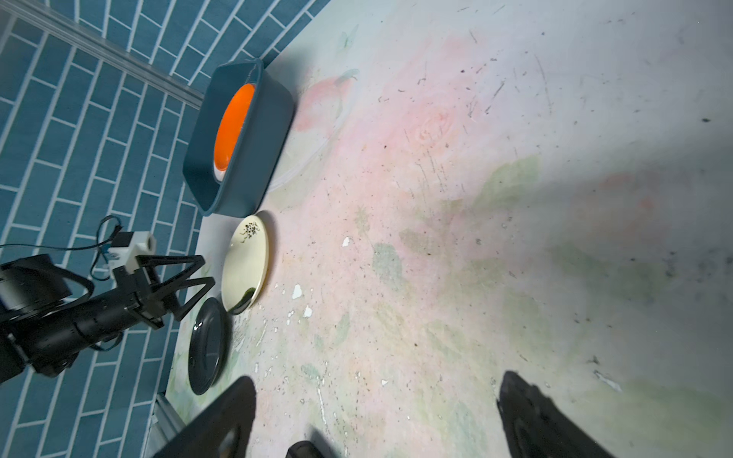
How far the fingers are from the cream plate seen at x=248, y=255? (in cm) Digits only.
Answer: 41.0
